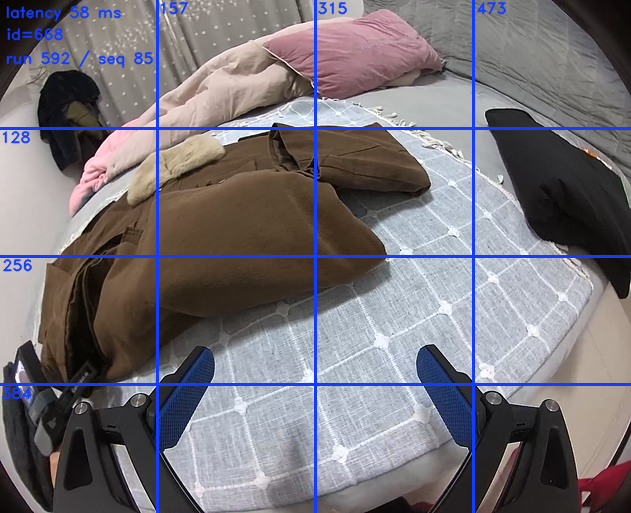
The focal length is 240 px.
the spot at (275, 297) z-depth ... 8.5 in
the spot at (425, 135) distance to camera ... 15.3 in
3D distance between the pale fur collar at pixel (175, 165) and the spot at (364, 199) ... 16.9 in
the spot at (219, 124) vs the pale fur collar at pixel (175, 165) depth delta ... 8.2 in
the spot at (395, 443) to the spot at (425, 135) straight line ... 19.6 in
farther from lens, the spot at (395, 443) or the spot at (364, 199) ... the spot at (364, 199)
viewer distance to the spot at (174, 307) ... 7.8 in
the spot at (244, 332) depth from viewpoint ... 9.0 in
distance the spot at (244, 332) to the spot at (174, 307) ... 2.9 in
